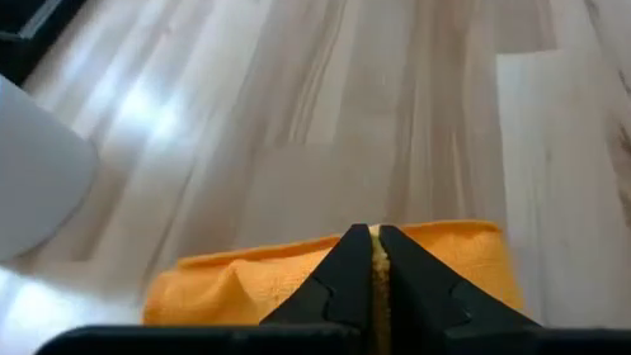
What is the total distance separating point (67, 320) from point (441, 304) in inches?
9.12

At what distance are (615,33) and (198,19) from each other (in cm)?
30.8

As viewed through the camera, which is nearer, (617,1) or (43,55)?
(617,1)

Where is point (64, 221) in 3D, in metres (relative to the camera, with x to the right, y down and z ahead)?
(-0.160, 0.028, 0.272)

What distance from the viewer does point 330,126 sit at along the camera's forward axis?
0.24 meters

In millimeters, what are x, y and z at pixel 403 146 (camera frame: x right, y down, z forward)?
(46, -16, 213)

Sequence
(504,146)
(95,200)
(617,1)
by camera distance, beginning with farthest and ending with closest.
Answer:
(95,200), (617,1), (504,146)

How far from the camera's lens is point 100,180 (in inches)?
11.22

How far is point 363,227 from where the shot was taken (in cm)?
10.2

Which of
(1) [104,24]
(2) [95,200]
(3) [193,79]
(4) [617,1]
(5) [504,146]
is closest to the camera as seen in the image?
(5) [504,146]

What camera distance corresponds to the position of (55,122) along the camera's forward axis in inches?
11.07

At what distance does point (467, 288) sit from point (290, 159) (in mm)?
174

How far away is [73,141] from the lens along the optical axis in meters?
0.29

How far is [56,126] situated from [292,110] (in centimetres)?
15.7

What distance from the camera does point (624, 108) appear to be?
179mm

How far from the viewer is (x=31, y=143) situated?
0.830 ft

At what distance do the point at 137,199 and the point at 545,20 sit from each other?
0.869 feet

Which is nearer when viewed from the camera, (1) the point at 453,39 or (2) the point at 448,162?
(2) the point at 448,162

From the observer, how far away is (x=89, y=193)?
0.28 metres

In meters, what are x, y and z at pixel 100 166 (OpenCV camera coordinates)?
(-0.148, -0.007, 0.293)

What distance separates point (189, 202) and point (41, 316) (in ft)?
0.33

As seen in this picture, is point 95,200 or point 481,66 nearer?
point 481,66

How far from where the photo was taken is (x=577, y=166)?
6.81 inches
